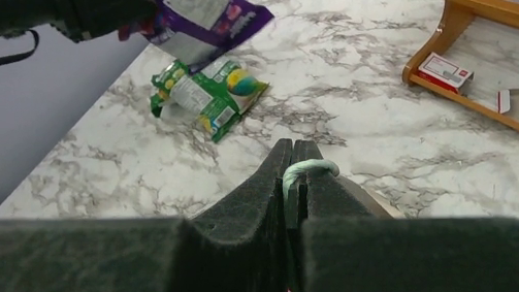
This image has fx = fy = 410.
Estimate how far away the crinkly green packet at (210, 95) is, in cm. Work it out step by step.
Real size ≈ 14.5 cm
Opposite edges: (161, 74), (245, 111)
Size in pixels = √((245 − 161)² + (111 − 74)²) = 92 px
Depth = focal length × real size ÷ size in pixels = 410 × 14.5 ÷ 92 = 64.6 cm
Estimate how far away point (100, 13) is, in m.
0.402
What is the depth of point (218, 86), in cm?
65.8
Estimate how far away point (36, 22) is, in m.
0.367
